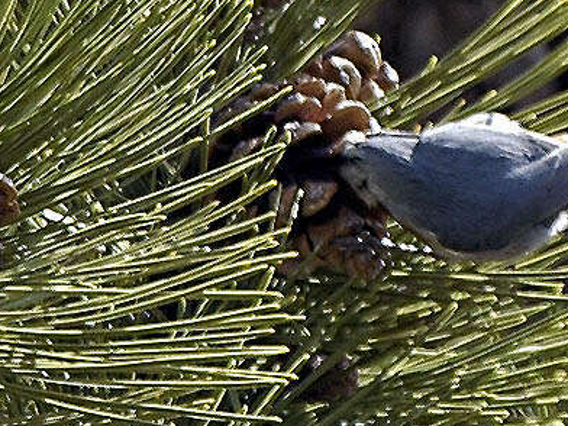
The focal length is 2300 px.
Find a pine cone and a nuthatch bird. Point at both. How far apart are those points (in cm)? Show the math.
Pine cone: pixel (315, 147), depth: about 65.8 cm
Nuthatch bird: pixel (497, 180), depth: about 62.5 cm
Difference in the image plane: about 4.9 cm
Depth difference = 65.8 - 62.5 = 3.3 cm
Distance = sqrt(difference in the image plane^2 + depth difference^2) = sqrt(4.9^2 + 3.3^2) = 5.9 cm
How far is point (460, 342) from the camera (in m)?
0.675
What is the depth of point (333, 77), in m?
0.676
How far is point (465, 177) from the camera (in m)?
0.624
